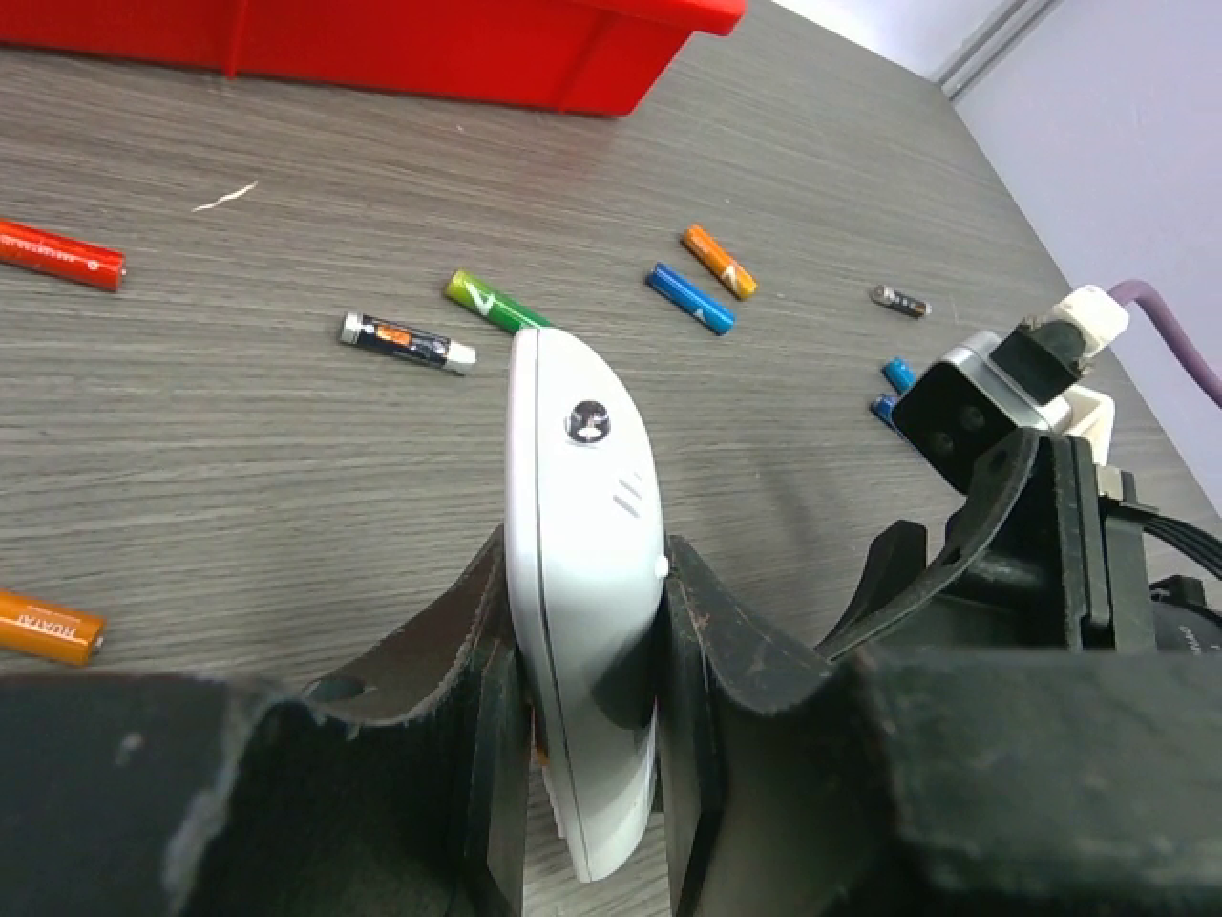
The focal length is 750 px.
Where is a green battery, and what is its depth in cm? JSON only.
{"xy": [468, 291], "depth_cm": 25.8}
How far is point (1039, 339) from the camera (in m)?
0.223
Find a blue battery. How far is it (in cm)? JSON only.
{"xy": [663, 277], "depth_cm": 32.4}
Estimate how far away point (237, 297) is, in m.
0.220
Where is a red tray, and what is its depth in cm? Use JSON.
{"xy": [566, 56], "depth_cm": 31.7}
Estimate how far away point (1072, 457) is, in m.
0.182
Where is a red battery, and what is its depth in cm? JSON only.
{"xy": [35, 249], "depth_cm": 18.7}
